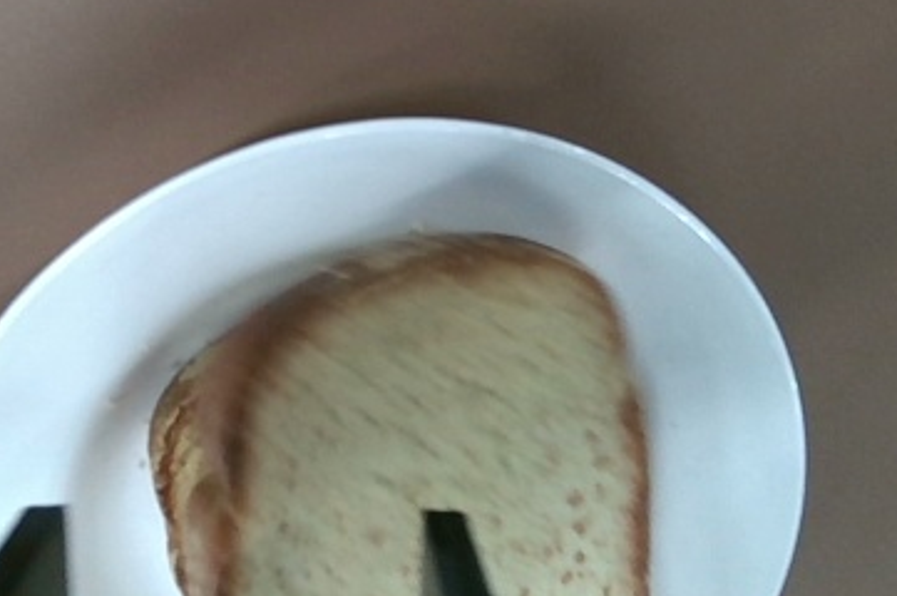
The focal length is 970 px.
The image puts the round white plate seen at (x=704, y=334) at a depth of 9.4 inches.
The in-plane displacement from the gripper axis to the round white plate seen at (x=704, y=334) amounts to 4.3 inches to the right and 0.8 inches up.
